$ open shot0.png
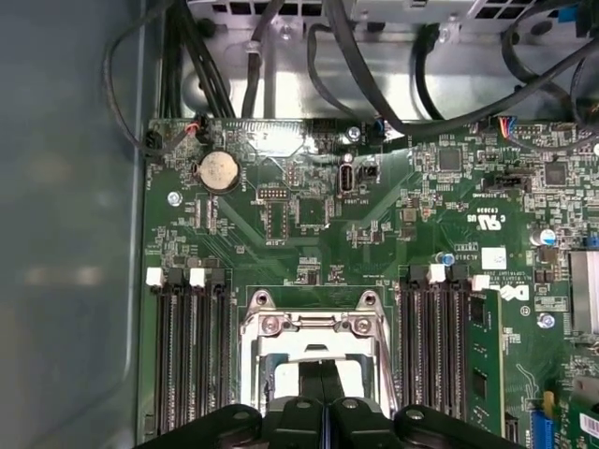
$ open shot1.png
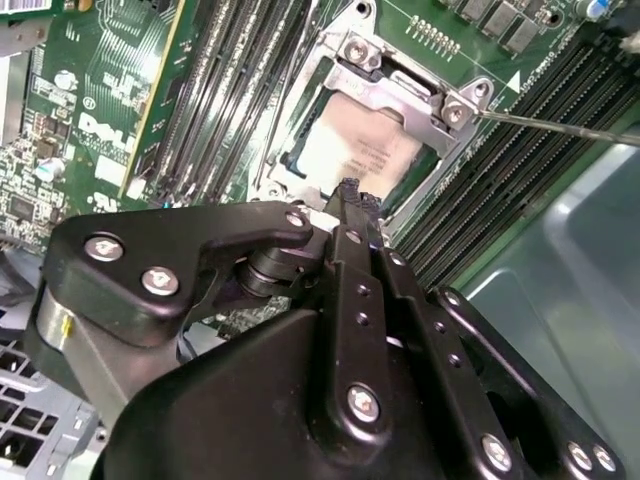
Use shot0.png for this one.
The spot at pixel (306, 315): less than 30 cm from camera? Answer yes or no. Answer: Yes.
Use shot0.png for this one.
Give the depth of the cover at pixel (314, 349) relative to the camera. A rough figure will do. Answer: 18 cm.
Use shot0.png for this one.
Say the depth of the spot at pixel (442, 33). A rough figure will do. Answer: 22 cm.
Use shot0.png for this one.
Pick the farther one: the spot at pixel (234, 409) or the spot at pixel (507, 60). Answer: The spot at pixel (507, 60).
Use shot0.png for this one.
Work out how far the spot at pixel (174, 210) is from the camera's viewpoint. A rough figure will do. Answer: 20 cm.
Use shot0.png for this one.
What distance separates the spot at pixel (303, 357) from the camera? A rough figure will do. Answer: 18 cm.
